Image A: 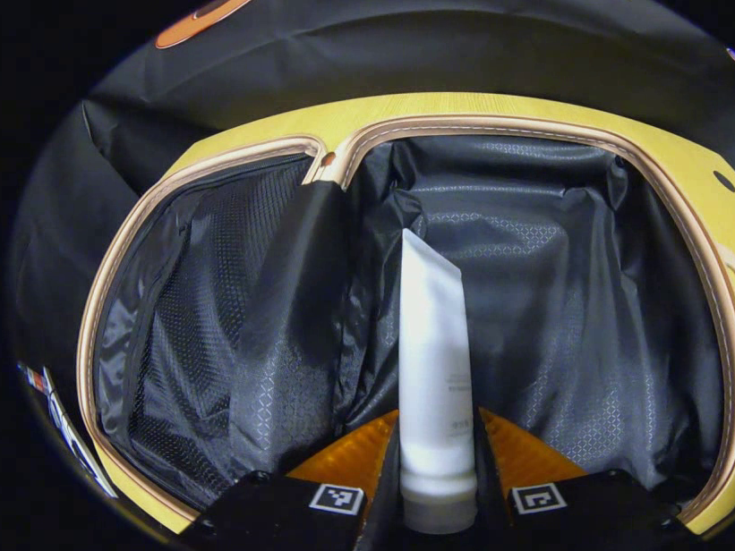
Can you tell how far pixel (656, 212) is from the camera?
106 millimeters
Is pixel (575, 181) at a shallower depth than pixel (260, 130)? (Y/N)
Y
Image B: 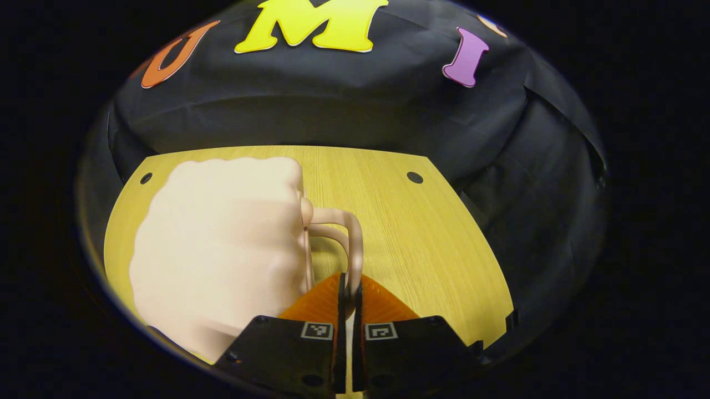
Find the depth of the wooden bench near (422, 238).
350 millimeters
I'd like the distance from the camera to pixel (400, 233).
351 millimeters
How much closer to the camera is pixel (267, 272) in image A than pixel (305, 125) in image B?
285 millimeters
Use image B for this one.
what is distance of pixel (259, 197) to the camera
134 millimeters
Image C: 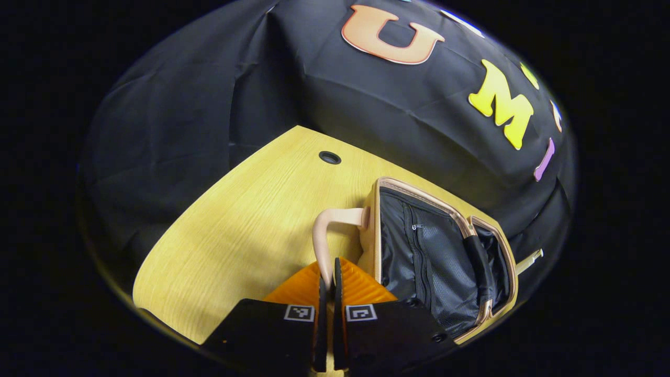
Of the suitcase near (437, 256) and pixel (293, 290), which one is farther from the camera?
the suitcase near (437, 256)
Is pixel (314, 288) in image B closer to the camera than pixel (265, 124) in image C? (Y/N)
Y
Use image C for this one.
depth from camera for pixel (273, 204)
197 millimeters
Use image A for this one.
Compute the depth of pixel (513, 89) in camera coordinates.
292 millimeters
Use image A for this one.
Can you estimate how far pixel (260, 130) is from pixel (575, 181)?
457 millimeters
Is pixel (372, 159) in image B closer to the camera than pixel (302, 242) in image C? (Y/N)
N
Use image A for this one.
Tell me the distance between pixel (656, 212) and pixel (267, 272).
234 millimeters
